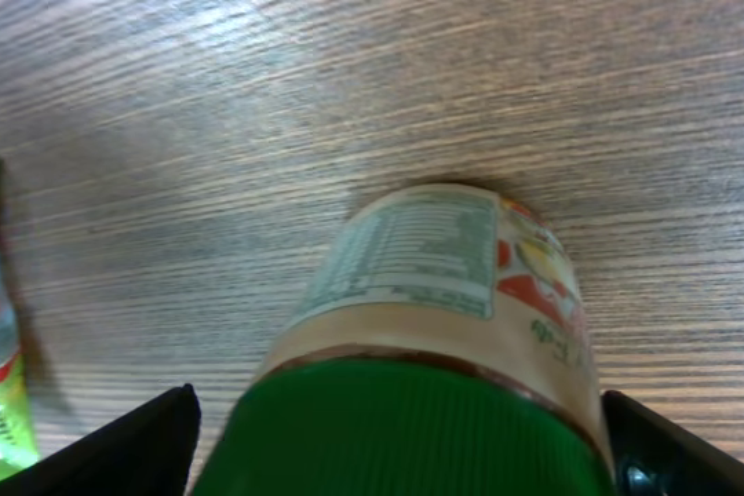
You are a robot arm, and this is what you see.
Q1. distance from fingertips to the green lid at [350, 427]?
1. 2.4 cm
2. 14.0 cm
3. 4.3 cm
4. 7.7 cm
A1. 3. 4.3 cm

